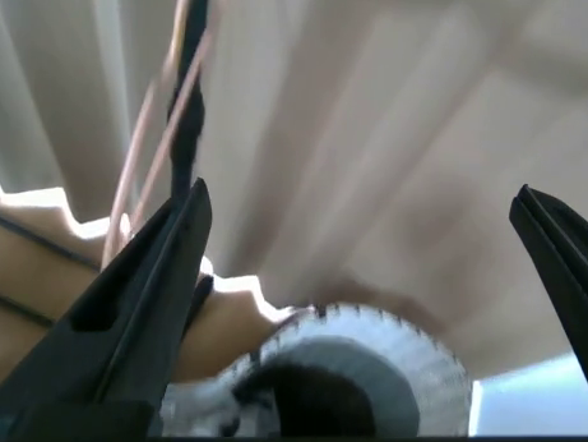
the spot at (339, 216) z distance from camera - 78 centimeters
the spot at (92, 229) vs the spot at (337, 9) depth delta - 60 centimeters
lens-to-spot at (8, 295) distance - 96 centimeters
